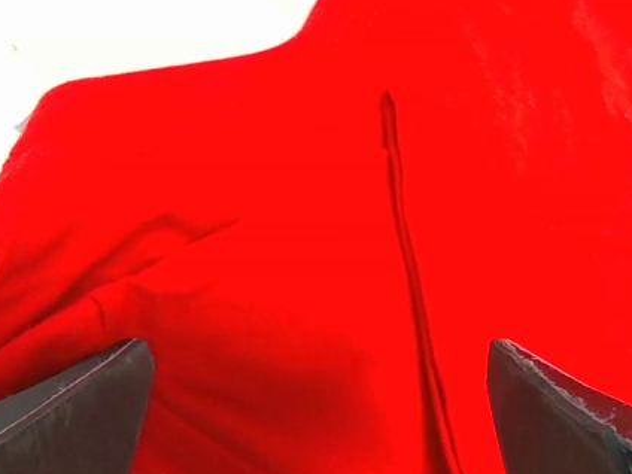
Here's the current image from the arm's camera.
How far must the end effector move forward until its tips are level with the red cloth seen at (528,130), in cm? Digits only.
10.3

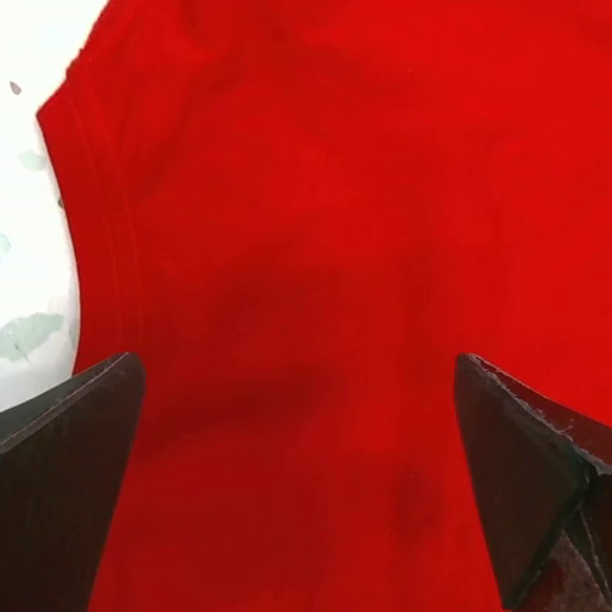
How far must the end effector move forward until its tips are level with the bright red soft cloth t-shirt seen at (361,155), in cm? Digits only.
10.9

